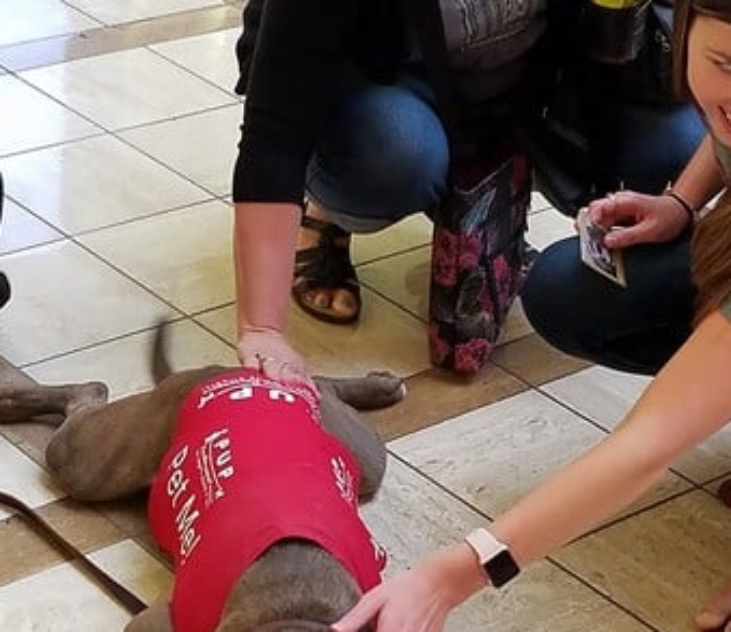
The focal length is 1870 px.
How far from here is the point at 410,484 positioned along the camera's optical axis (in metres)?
2.86

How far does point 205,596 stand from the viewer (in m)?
2.24

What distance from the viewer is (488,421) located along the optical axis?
305 cm

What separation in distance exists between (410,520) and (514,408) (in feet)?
1.32

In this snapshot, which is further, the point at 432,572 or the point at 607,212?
the point at 607,212

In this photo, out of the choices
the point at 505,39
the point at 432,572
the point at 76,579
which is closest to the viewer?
the point at 432,572

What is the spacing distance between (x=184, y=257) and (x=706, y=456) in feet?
3.36

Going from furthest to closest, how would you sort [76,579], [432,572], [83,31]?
1. [83,31]
2. [76,579]
3. [432,572]

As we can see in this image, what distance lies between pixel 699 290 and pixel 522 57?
2.53 ft

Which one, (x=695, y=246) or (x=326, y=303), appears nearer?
(x=695, y=246)

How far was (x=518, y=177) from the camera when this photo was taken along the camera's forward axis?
10.4 feet

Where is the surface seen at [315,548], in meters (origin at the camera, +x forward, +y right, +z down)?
(2.25, -0.06, 0.28)

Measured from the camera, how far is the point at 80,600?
2491 mm

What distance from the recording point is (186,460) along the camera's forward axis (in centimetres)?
244

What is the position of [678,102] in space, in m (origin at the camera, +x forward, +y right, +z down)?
(3.11, 0.51, -0.35)

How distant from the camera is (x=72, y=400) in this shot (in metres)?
2.86

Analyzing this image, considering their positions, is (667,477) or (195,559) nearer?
(195,559)

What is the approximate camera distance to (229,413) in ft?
8.01

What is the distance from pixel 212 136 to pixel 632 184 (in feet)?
3.61

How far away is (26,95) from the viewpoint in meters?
3.97

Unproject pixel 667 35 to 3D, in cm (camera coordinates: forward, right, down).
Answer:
(296, 47, -44)

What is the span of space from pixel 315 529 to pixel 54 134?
178 centimetres

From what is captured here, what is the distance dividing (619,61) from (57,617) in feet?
4.13
